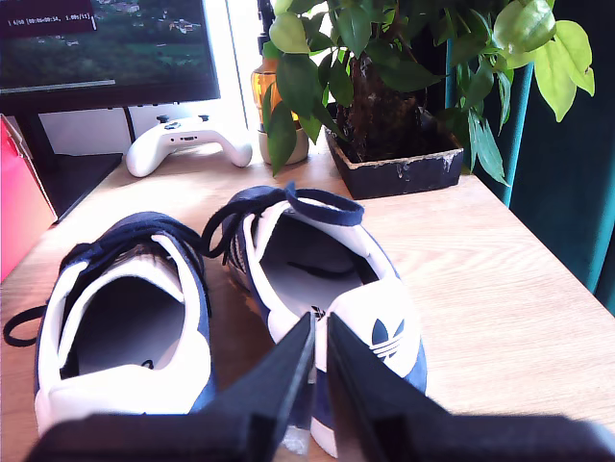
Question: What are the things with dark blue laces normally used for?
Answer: They are shoes, worn on the feet for walking and protection.

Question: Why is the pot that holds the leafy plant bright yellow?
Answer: The plant's pot is not yellow; it is black or very dark.

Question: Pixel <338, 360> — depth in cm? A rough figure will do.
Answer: 10 cm

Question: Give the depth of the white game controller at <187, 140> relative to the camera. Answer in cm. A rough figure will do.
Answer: 56 cm

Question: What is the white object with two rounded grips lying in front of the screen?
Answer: A game controller.

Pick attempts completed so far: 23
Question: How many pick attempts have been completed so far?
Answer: So far, 23 pick attempts have been completed.

